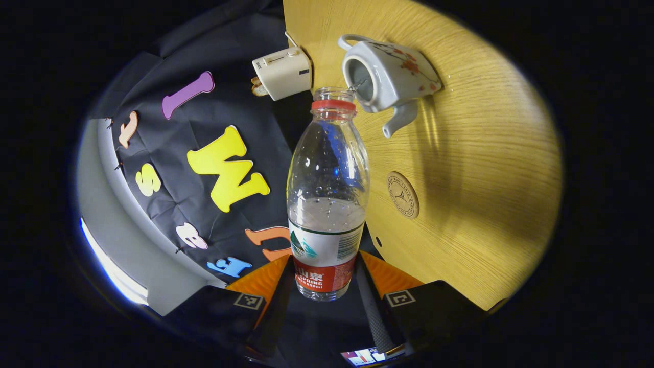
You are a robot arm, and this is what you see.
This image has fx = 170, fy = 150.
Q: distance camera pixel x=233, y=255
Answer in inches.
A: About 30.8 inches from the camera.
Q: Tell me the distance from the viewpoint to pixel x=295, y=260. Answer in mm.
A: 118 millimeters.
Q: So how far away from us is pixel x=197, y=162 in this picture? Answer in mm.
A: It's roughly 569 millimeters from the lens.
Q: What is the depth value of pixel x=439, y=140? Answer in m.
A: Somewhere near 0.149 meters.
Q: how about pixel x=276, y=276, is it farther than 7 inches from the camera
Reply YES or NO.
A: NO
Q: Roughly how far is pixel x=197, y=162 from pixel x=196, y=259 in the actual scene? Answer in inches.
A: That's roughly 33.1 inches.
